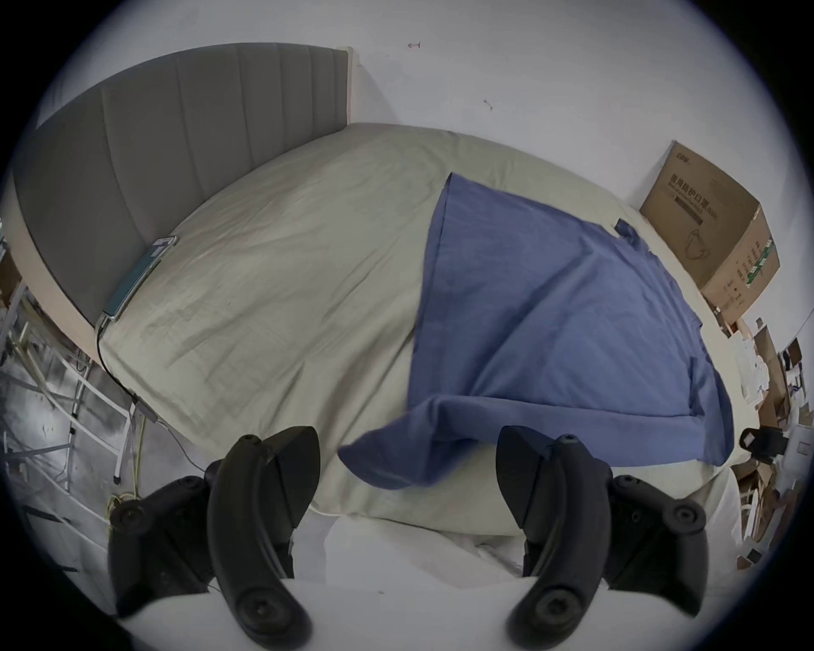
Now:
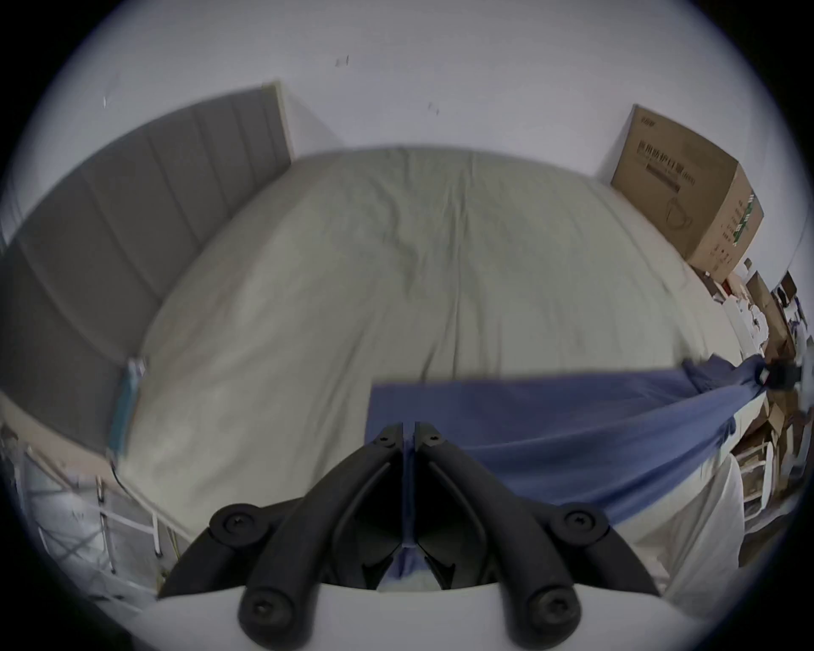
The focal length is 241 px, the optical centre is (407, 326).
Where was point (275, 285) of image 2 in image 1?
[327, 194]
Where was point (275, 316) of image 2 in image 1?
[324, 211]
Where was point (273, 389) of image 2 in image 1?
[309, 257]
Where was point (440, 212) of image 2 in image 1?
[483, 179]
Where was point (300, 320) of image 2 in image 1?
[348, 216]
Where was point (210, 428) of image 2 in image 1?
[228, 283]
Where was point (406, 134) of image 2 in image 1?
[458, 122]
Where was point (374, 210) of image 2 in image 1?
[424, 164]
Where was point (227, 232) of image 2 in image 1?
[281, 160]
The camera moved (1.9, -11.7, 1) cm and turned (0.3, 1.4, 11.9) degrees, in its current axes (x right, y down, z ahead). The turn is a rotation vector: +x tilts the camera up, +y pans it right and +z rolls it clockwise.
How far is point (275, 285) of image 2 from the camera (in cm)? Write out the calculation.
Same point in image 1: (327, 194)
Lens distortion: too large to triangulate
Depth ≈ 32.1 cm
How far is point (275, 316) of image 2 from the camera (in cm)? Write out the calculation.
Same point in image 1: (324, 211)
Lens distortion: too large to triangulate
Depth ≈ 28.7 cm
